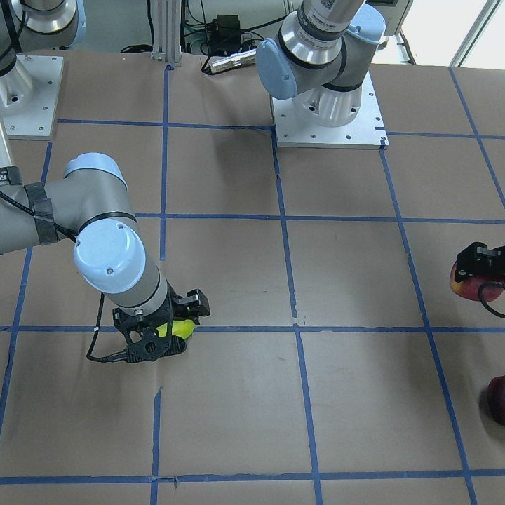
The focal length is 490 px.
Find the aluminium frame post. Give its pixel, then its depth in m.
(165, 14), 1.088 m
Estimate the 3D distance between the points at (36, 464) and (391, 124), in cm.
100.4
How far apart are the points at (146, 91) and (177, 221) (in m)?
0.379
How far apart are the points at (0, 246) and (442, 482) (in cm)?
72.8
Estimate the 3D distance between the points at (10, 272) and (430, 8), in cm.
275.2
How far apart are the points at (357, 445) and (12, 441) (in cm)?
53.6
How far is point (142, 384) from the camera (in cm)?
80.5
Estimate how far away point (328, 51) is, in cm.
86.7
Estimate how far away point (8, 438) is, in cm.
75.0
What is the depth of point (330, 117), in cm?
107.9
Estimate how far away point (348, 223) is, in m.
0.985
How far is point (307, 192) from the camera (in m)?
1.022
